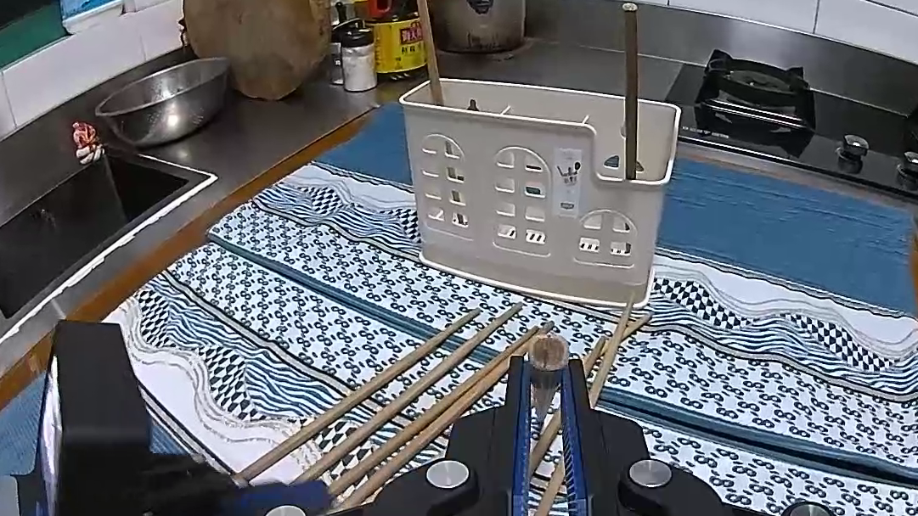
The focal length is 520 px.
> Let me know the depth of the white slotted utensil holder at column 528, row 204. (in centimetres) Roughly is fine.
36 cm
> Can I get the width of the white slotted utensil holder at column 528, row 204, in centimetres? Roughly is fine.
19 cm
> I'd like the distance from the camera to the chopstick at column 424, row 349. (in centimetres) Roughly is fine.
35 cm
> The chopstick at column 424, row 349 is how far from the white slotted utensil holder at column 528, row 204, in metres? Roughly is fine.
0.12 m
